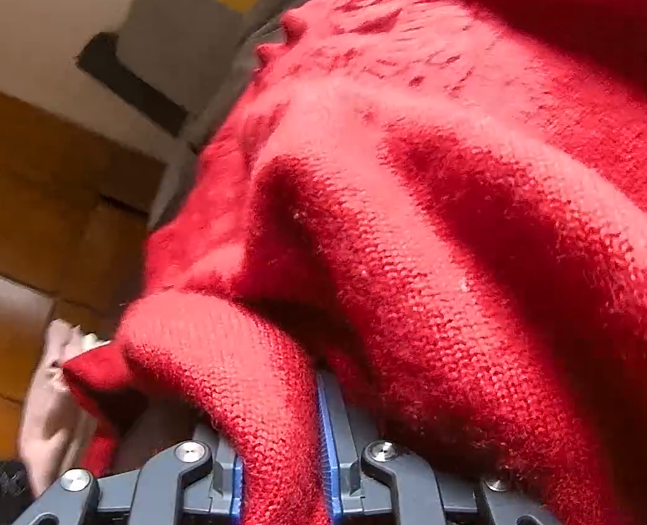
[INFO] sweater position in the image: x=503, y=215
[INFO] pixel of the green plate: not in frame
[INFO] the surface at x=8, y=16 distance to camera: 775 millimeters
